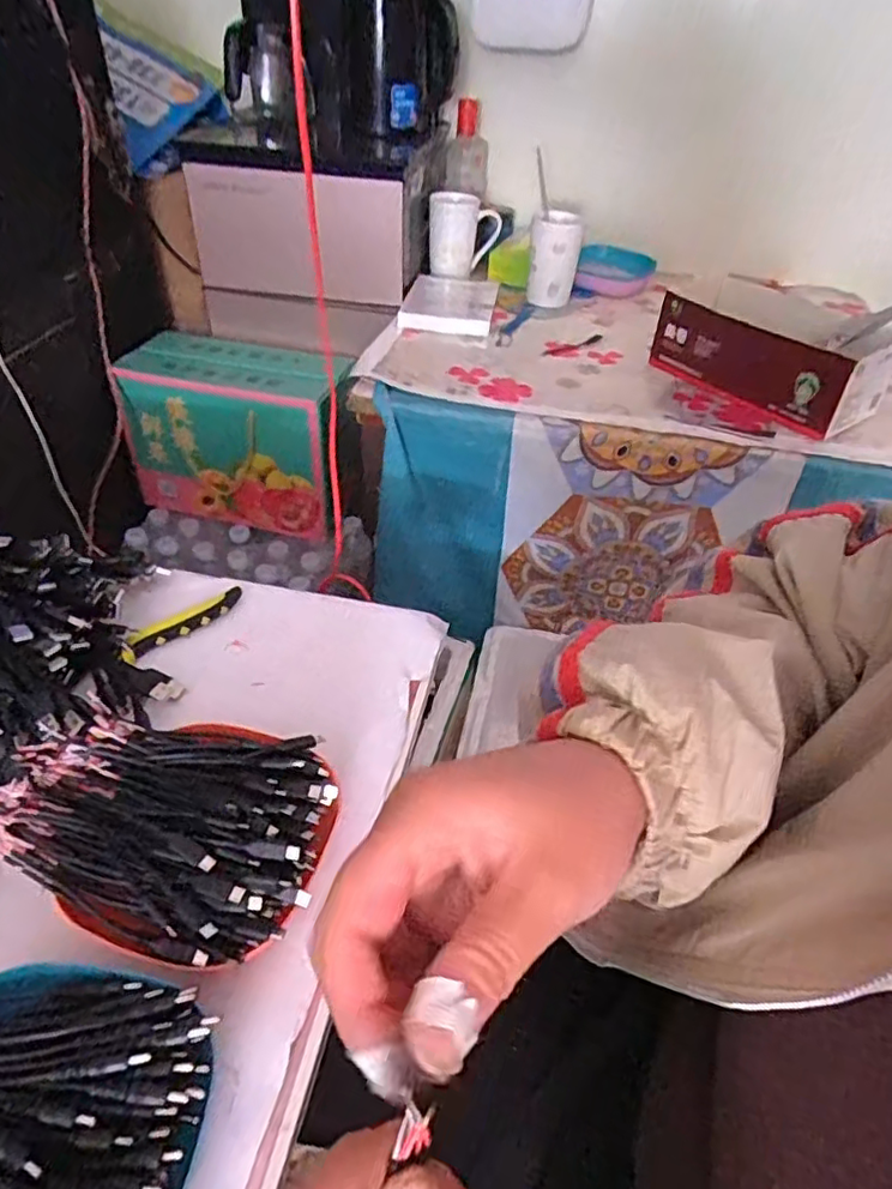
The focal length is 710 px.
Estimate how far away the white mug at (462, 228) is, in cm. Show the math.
Edges: (463, 192), (463, 279)
Physical size ≈ 13.7 cm
Size in the image = 279 - 192 = 87 px
Distance = focal length × physical size / size in the image = 710 × 13.7 / 87 = 111.8 cm
